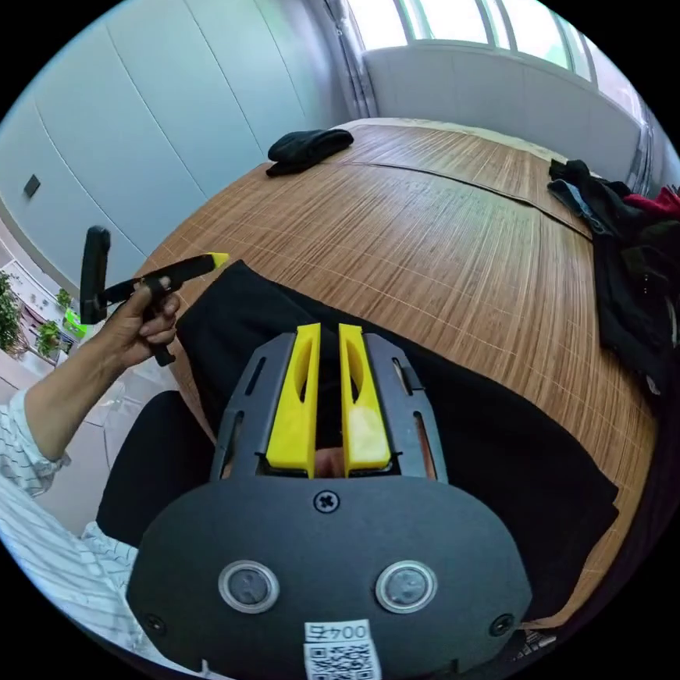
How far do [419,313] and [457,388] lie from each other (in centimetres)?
13.8

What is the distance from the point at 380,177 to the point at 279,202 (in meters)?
0.323

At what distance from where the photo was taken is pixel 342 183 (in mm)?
567

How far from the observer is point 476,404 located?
19.7 centimetres

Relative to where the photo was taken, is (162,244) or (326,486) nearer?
(326,486)

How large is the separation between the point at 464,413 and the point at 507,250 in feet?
1.132

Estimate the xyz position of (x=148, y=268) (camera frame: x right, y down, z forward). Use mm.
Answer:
(-745, -276, 624)

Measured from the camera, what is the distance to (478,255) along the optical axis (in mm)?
341

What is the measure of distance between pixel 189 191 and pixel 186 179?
0.093 metres

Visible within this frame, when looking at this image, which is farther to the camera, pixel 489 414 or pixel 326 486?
pixel 489 414

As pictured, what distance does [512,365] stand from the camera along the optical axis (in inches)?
9.68

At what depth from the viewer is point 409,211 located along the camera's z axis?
0.434 metres

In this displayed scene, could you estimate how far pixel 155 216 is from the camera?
981mm

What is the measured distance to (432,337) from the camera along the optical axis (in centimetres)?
29.1

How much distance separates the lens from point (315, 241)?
0.446 m

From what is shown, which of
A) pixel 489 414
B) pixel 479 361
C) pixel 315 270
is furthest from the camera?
pixel 315 270

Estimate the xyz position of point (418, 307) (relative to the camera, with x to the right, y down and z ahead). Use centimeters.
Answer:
(12.0, -4.8, 31.8)

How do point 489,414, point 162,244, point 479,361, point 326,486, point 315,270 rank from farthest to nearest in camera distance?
point 162,244 > point 315,270 > point 479,361 > point 489,414 > point 326,486

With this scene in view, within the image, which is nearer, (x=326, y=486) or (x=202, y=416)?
(x=326, y=486)

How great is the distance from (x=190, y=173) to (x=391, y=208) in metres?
1.490

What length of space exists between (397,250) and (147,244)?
5.320 ft

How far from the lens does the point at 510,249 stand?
1.093 feet

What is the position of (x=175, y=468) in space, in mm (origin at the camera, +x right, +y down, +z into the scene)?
(-267, 211, 257)
